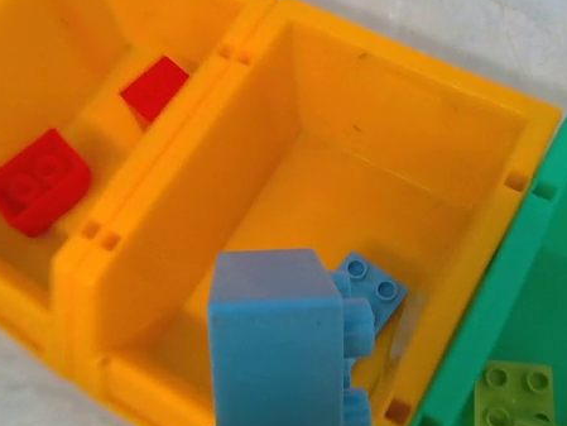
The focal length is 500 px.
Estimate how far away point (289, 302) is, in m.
0.068
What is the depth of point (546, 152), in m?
0.173
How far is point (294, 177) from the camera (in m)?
0.260
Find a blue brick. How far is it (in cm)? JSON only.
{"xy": [283, 325], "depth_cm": 6.8}
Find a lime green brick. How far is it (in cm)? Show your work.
Position in the image: (513, 389)
Edges: (474, 400), (553, 400)
Size in pixels = 553 − 474 = 79 px
True size ≈ 3.1 cm
Distance from the camera = focal length × true size ÷ size in pixels = 500 × 3.1 ÷ 79 = 19.6 cm
